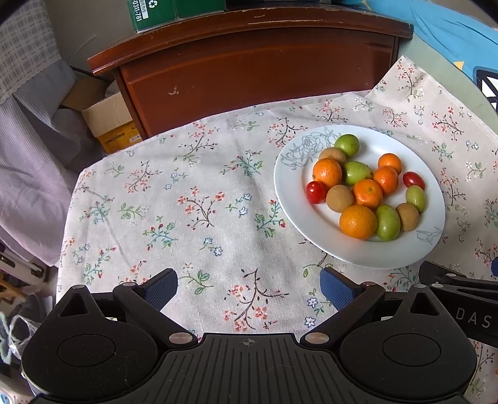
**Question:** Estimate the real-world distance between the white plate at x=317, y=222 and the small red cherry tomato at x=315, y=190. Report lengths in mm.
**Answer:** 30

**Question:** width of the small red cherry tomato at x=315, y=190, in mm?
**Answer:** 20

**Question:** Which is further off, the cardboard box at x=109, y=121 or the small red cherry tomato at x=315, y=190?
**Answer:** cardboard box

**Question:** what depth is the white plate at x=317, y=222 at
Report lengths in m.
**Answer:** 0.209

